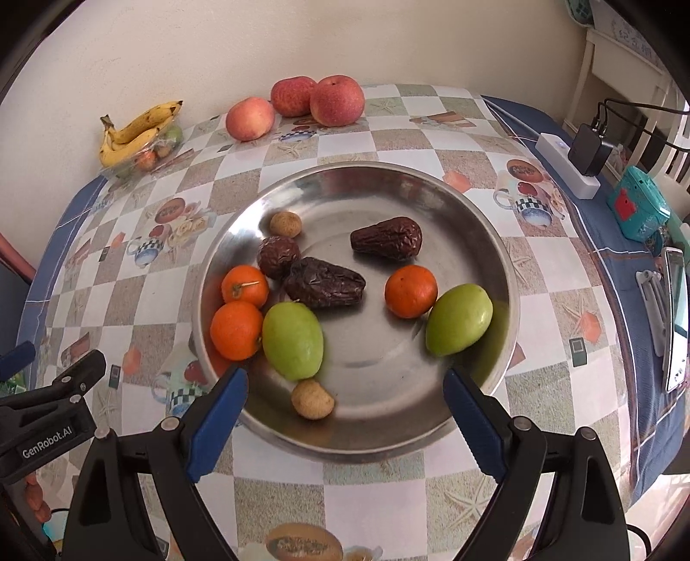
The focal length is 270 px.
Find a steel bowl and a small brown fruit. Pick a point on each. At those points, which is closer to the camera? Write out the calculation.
Steel bowl: pixel (379, 373), depth ≈ 17.3 cm
Small brown fruit: pixel (312, 402), depth ≈ 14.9 cm
Compare the depths: 14.9 < 17.3
Answer: small brown fruit
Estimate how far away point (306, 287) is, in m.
0.172
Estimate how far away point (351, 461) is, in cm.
12.3
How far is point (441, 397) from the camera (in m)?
0.154
